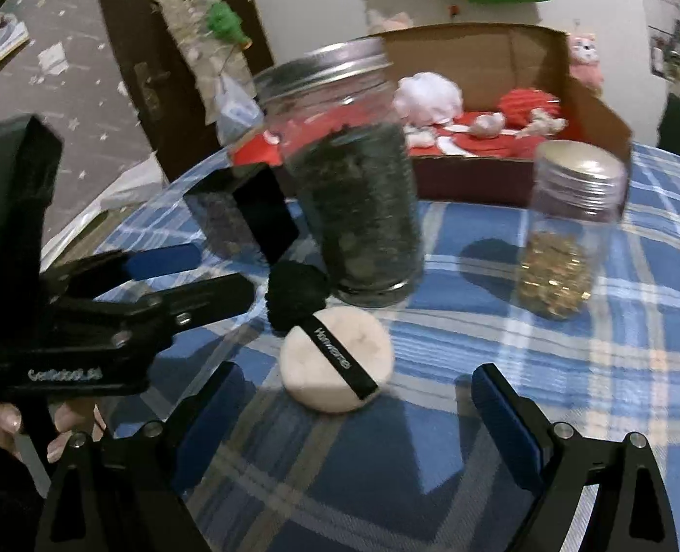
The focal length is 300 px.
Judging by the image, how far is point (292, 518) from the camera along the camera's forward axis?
90 mm

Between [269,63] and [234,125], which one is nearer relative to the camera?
[234,125]

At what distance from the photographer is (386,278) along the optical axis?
14.9cm

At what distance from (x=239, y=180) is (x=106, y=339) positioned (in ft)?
0.443

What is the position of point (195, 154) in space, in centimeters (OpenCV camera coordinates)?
(-59.3, -49.2, 105.7)

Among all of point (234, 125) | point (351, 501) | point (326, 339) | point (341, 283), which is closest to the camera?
point (351, 501)

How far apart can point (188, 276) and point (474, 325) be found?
0.225 m

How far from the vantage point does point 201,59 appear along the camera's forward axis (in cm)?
89.0

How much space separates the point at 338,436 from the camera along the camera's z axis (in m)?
0.113

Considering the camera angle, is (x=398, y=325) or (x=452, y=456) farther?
(x=398, y=325)

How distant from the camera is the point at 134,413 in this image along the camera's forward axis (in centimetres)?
14.5

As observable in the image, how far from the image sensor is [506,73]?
0.292 meters

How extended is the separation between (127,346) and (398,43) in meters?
0.461

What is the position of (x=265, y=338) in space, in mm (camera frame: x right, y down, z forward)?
(-42, 35, 165)

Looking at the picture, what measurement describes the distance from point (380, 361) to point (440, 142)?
0.855 feet

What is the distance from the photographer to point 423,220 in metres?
0.200

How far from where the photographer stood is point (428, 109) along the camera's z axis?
1.031ft

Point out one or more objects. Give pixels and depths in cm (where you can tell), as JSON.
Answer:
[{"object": "plaid tablecloth", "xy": [627, 362]}, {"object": "cream powder puff", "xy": [337, 360], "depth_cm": 13.0}]
